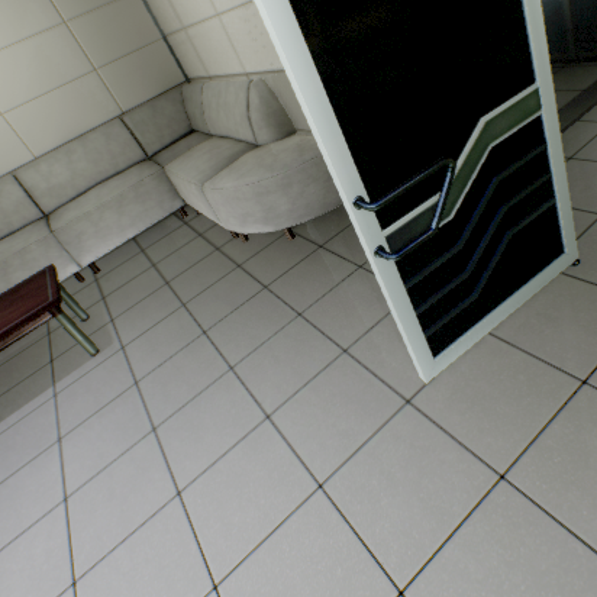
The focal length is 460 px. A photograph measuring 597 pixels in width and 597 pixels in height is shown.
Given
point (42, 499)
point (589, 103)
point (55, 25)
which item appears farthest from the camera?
point (55, 25)

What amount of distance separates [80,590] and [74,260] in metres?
3.22

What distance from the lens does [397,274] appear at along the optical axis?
5.78 ft

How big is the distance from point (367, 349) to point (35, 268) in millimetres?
3532

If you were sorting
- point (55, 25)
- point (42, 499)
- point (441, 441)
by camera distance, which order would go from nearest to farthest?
1. point (441, 441)
2. point (42, 499)
3. point (55, 25)

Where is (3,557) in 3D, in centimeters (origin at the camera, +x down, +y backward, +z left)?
(118, -250, 137)

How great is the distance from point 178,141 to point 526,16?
14.4 ft

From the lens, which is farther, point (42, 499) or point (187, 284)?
point (187, 284)

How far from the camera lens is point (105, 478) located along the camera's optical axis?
2.59 metres

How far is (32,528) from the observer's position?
8.39ft

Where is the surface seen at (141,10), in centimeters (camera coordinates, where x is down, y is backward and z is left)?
(-312, -481, 169)

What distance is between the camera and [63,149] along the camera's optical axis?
4900 mm

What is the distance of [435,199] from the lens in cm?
169

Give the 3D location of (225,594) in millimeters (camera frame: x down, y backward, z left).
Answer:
(1042, -1854, 248)

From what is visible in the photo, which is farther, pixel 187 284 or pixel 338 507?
pixel 187 284

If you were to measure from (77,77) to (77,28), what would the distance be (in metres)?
0.48

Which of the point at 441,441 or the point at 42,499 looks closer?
the point at 441,441

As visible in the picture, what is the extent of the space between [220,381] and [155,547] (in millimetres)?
837

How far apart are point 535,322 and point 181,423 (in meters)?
1.86

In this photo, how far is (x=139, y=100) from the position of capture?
5150 millimetres

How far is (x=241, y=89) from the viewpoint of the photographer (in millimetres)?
3693

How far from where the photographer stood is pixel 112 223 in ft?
15.3

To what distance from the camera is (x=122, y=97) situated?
5063 mm
